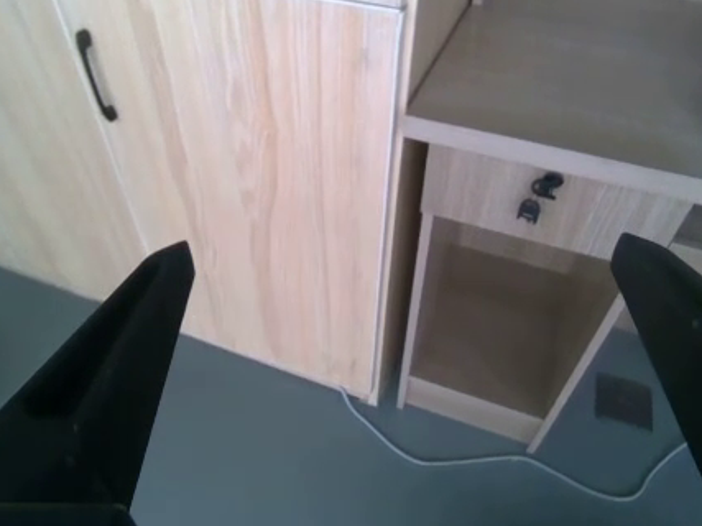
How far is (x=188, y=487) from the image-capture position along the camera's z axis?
3.221ft

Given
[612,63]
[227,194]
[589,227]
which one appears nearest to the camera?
[589,227]

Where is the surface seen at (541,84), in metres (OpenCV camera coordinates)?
(0.226, -0.211, 0.651)

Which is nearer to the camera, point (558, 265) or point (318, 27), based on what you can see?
point (318, 27)

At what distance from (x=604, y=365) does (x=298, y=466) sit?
0.680 m

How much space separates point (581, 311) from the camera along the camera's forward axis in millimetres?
894

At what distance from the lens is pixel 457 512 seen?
969 mm

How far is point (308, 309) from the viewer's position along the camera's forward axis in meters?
0.906

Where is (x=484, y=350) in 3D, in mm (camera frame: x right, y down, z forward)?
(257, 173, 1049)

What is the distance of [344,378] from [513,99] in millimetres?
597

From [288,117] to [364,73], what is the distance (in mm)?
116

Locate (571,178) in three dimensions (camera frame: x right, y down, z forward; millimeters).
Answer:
(239, -91, 593)

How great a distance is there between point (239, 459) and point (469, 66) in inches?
31.07

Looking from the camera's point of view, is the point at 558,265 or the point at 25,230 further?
the point at 558,265

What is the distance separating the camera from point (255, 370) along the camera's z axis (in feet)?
3.725

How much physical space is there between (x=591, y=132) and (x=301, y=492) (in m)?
0.770

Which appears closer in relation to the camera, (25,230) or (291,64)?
(291,64)

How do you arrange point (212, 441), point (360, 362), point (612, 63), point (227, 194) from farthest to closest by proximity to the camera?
point (212, 441), point (360, 362), point (227, 194), point (612, 63)

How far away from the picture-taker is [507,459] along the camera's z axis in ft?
3.379

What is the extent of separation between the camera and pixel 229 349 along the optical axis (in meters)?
1.083

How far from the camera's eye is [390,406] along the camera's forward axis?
3.583ft

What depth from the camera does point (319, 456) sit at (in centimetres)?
102.5

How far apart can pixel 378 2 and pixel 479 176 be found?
0.219 metres
